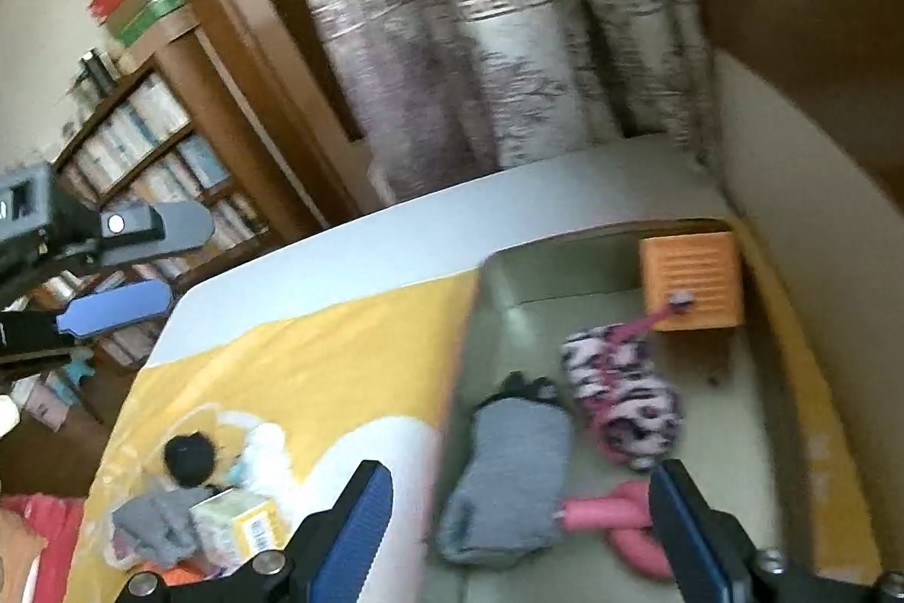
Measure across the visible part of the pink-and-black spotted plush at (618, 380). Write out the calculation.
Actual span ≈ 5.9 cm
Opposite edges: (566, 377), (671, 385)
Apparent span = √((671 − 566)² + (385 − 377)²) = 105 px
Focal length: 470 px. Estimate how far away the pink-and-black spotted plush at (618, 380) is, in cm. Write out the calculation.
Depth = focal length × actual span / apparent span = 470 × 5.9 / 105 = 26.4 cm
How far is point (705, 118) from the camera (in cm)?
32.2
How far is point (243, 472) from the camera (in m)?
0.301
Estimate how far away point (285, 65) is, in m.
1.133
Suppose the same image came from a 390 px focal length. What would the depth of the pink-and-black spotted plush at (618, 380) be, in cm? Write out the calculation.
Depth = focal length × actual span / apparent span = 390 × 5.9 / 105 = 21.9 cm
